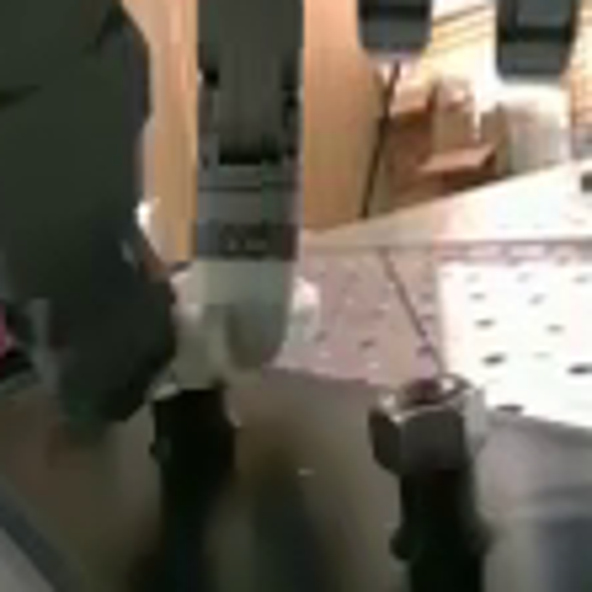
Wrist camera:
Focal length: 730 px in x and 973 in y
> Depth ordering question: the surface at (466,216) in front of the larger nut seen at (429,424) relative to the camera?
no
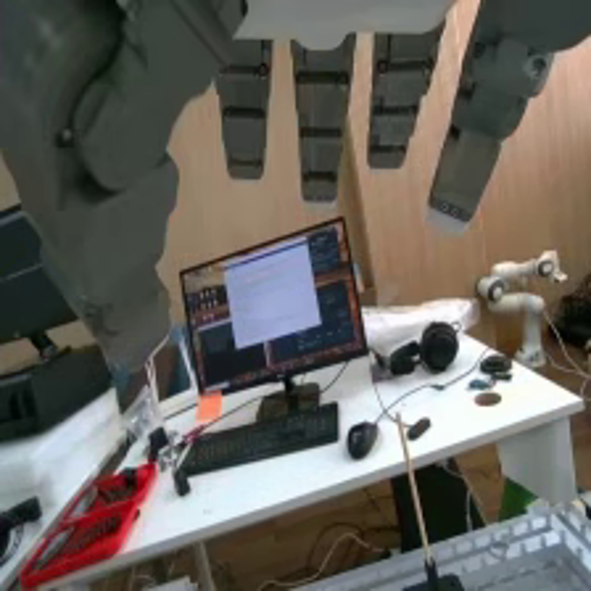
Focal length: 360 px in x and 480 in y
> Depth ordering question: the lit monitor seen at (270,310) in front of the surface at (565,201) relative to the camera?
yes
